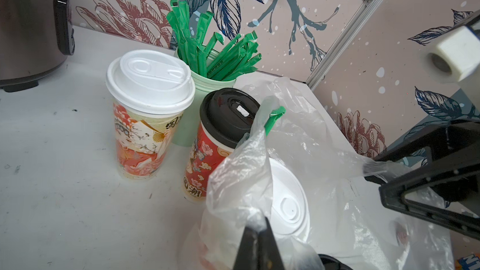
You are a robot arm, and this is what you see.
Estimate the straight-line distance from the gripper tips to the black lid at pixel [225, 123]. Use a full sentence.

The black lid at pixel [225, 123] is located 12.8 centimeters from the end effector's fingertips.

